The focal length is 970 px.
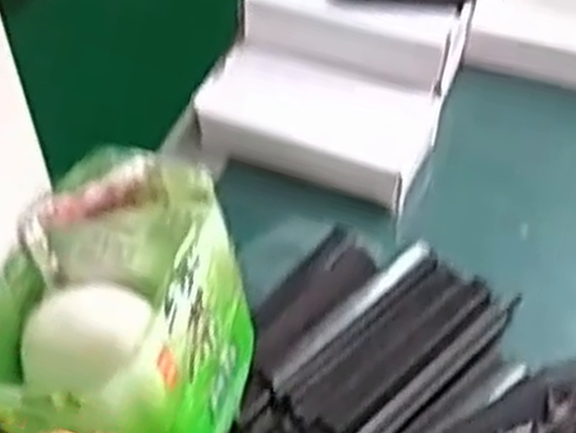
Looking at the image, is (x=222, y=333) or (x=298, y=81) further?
(x=298, y=81)

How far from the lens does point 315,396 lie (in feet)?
1.452

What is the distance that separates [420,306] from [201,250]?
6.35 inches

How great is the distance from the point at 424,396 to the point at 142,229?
16.6 cm

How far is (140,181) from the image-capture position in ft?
1.223

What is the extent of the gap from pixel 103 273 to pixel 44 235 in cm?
2.8

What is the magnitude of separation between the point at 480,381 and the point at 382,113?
17.1 centimetres

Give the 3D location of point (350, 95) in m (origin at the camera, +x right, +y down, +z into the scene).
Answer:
(0.036, -0.070, 0.557)

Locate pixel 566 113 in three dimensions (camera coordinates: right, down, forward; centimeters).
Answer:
(17.7, -6.6, 61.6)

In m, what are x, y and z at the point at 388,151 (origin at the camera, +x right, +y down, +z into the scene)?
(0.056, -0.036, 0.540)

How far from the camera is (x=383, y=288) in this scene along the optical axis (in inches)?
19.14

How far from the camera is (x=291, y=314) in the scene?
47.8 centimetres

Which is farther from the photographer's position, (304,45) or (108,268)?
(304,45)

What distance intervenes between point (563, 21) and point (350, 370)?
0.267 m

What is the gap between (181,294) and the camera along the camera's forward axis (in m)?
0.343

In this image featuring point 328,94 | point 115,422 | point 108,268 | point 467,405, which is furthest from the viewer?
point 328,94

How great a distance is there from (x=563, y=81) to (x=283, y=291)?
0.765 feet

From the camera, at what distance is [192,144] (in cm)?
56.4

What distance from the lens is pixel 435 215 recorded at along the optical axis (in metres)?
0.633

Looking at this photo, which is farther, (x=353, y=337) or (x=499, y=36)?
(x=499, y=36)

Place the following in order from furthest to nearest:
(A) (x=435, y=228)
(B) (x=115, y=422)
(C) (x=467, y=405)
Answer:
(A) (x=435, y=228)
(C) (x=467, y=405)
(B) (x=115, y=422)

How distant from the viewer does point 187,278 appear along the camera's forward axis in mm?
346

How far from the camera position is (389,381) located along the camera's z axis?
0.449 meters
